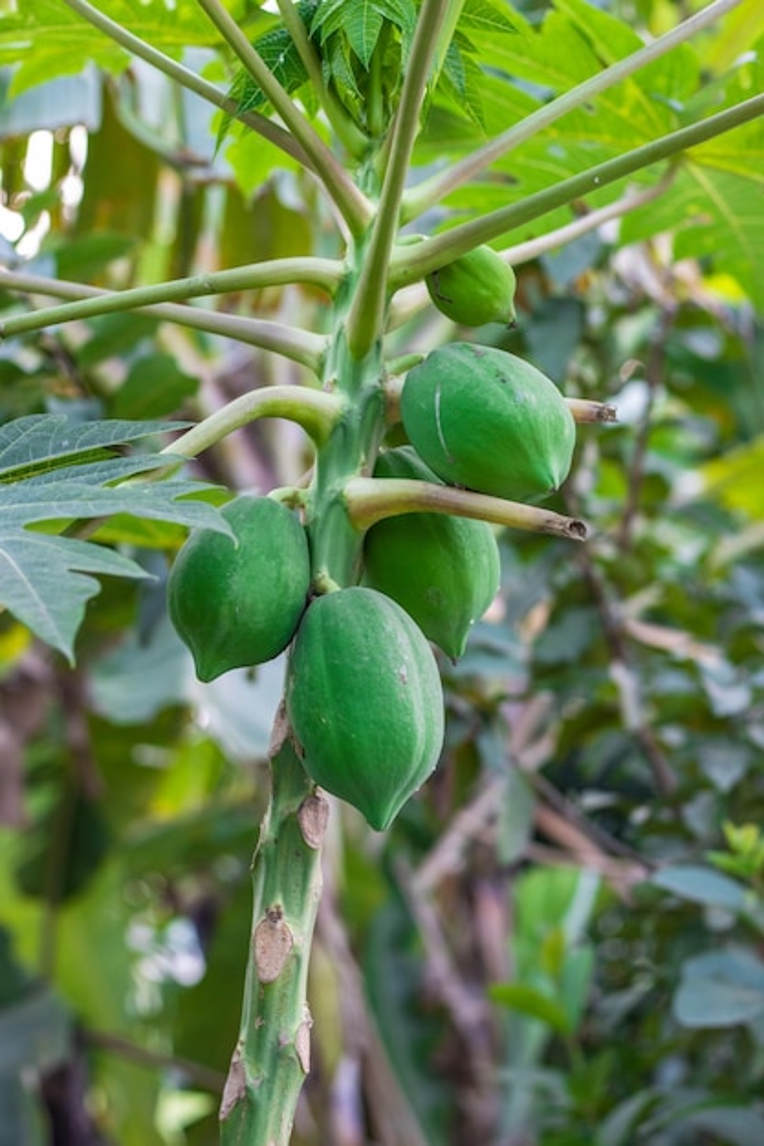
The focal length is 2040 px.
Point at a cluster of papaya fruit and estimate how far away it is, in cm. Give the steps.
Location: (405, 561)
Edge pixels: (295, 736), (510, 270)
Size in the image = √((510 - 295)² + (736 - 270)²) = 513 px
Actual size ≈ 35.5 cm
Distance from the camera = focal length · actual size / size in the image = 2040 · 35.5 / 513 = 141.2 cm
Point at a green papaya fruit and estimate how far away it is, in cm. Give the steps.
Location: (365, 702)
Edge pixels: (347, 588), (383, 830)
Size in the image = √((383 - 347)² + (830 - 588)²) = 245 px
Actual size ≈ 16.3 cm
Distance from the camera = focal length · actual size / size in the image = 2040 · 16.3 / 245 = 135.7 cm
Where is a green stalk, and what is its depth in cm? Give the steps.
Location: (294, 789)
Edge pixels: (257, 1141), (352, 270)
Size in the image = √((352 - 257)² + (1141 - 270)²) = 876 px
Actual size ≈ 60.4 cm
Distance from the camera = focal length · actual size / size in the image = 2040 · 60.4 / 876 = 140.7 cm
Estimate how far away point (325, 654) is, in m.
1.37
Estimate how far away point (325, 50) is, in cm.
150.1
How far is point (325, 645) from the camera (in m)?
1.37
